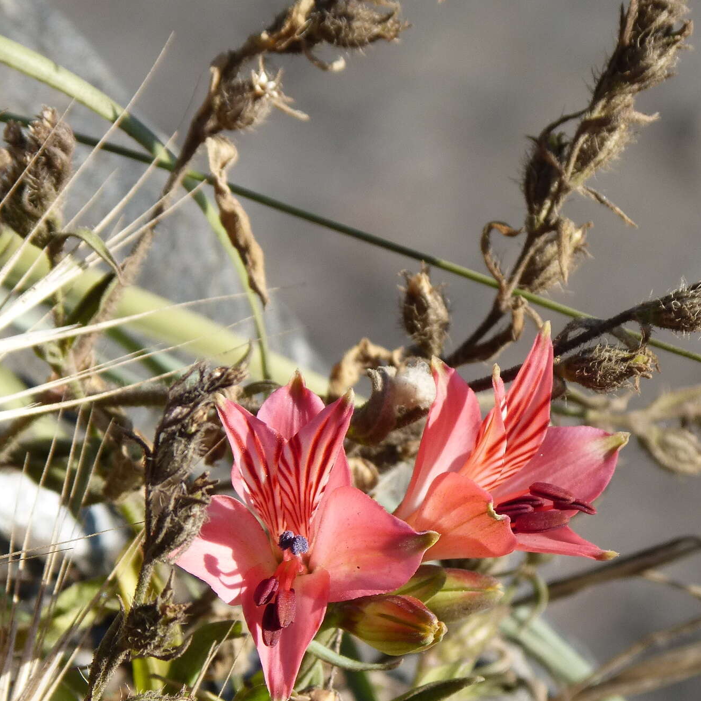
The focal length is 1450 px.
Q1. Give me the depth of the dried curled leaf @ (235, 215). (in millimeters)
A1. about 229mm

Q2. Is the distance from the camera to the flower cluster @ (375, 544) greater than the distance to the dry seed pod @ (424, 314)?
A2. no

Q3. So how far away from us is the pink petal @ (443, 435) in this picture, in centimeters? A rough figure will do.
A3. about 20cm

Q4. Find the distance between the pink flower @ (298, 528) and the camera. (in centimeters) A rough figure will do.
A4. about 20cm

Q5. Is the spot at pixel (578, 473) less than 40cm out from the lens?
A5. yes

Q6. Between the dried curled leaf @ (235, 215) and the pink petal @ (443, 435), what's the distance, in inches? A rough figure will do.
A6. about 2in

